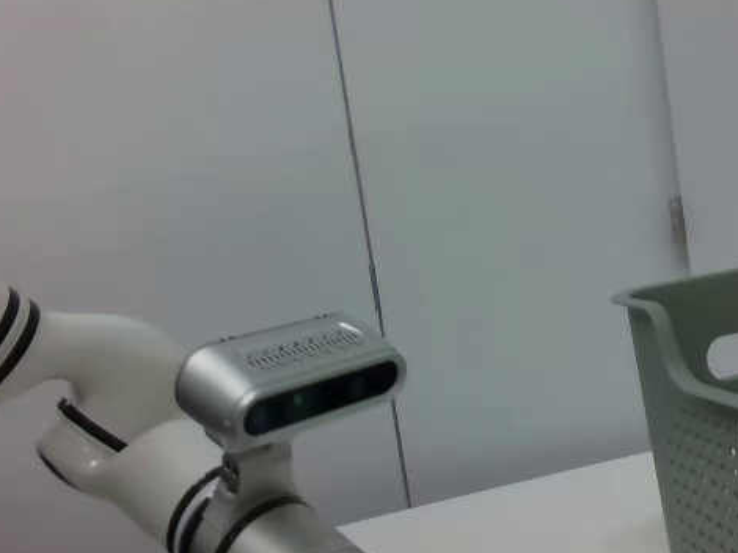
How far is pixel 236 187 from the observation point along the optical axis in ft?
2.887

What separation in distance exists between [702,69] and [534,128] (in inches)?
6.22

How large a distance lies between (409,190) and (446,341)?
0.148m

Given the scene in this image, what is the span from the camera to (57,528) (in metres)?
0.896

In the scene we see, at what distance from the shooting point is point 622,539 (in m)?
0.682

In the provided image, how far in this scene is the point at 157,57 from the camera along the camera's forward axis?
864 mm

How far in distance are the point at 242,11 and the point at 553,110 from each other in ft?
0.985

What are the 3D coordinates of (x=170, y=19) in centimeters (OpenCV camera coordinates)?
(-17.7, -23.0, 86.1)

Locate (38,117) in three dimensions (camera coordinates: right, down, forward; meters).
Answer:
(-0.291, -0.142, 0.864)

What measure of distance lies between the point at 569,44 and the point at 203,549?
60.5 centimetres

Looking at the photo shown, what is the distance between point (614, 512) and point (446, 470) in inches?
8.50

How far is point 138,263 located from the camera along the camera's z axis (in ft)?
2.893

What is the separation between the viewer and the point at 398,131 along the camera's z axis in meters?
0.882

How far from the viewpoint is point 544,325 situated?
0.908 metres

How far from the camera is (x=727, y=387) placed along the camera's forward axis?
1.838ft

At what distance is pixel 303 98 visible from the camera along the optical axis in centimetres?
87.4

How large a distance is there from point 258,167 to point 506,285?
0.846 ft

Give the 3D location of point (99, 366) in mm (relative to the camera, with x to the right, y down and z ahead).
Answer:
(-138, 46, 505)
